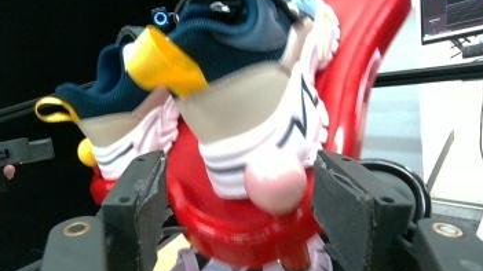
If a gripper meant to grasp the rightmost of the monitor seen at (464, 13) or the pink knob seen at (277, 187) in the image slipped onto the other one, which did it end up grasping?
The pink knob.
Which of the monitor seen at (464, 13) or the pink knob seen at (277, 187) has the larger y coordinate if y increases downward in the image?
The pink knob.
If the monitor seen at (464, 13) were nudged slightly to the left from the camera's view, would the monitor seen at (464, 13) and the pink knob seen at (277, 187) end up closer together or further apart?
Closer together.
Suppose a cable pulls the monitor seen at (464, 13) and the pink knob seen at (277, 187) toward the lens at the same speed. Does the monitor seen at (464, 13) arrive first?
No.
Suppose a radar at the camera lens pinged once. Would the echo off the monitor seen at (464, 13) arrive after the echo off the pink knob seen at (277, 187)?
Yes.
